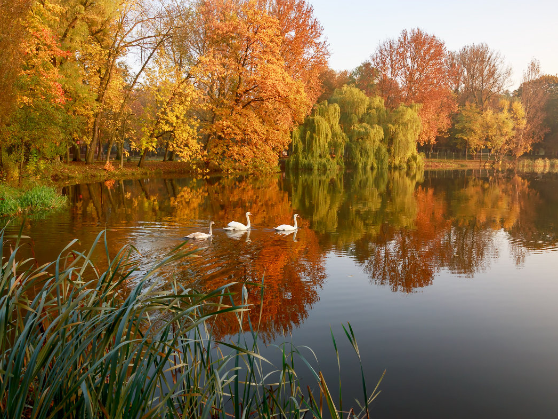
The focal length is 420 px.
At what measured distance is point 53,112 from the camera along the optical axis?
18476 mm

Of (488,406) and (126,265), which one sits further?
(488,406)

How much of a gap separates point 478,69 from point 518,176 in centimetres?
2644

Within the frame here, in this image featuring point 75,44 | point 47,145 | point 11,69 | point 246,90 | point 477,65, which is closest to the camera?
point 11,69

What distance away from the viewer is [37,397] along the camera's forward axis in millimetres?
2021

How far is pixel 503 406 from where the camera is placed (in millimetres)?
4163

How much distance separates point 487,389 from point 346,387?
58.2 inches

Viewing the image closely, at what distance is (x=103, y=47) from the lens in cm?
2982

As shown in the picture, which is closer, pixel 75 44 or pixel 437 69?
pixel 75 44

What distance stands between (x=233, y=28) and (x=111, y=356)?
100 ft

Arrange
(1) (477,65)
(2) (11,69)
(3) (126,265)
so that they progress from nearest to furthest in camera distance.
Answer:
(3) (126,265) < (2) (11,69) < (1) (477,65)

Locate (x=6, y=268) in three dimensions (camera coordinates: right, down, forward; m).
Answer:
(-1.58, 0.34, 2.44)

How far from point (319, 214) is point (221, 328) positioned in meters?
10.2

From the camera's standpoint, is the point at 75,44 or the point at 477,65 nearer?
the point at 75,44

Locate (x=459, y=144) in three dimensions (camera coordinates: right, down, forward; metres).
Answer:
(24.04, -8.58, 56.79)

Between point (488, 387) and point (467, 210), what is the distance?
13548 millimetres

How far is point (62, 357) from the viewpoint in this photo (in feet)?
7.20

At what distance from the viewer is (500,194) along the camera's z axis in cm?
2230

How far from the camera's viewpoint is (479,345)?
539cm

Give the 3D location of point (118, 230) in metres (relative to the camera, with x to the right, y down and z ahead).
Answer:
(-4.29, 0.56, 11.31)

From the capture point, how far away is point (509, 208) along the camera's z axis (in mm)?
17238

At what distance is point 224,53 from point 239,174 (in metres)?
9.17

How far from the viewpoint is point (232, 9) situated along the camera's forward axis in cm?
3230
